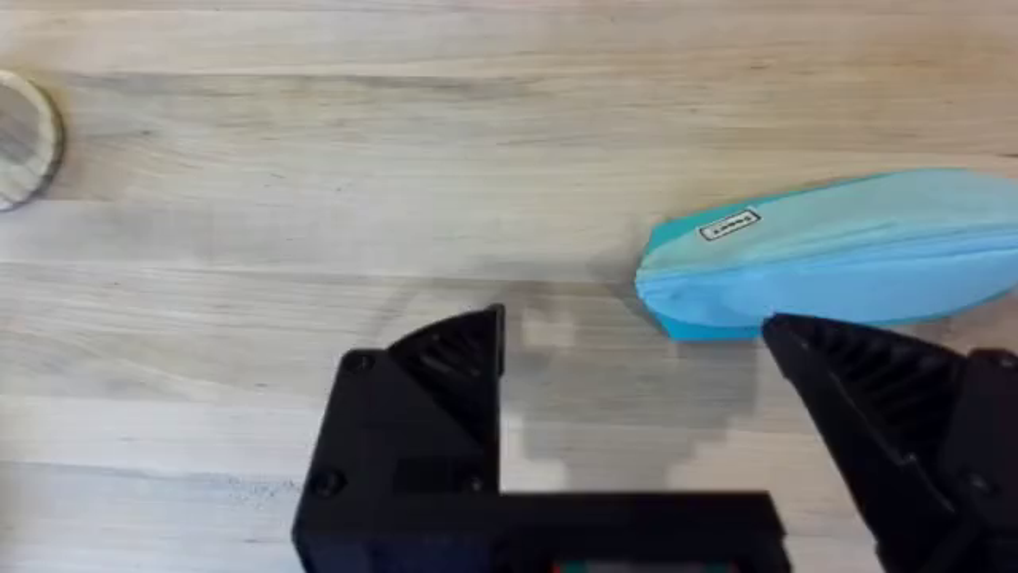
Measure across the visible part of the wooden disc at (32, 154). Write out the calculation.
True size: about 9.1 cm
Endpoints: (32, 81), (32, 199)
Apparent size = 199 - 81 = 118 px
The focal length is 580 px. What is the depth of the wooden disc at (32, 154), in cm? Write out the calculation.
Depth = focal length * true size / apparent size = 580 * 9.1 / 118 = 44.7 cm
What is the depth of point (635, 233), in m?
0.388
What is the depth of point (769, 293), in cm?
30.2
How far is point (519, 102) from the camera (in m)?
0.404
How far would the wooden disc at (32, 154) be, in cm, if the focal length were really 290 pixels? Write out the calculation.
Depth = focal length * true size / apparent size = 290 * 9.1 / 118 = 22.4 cm
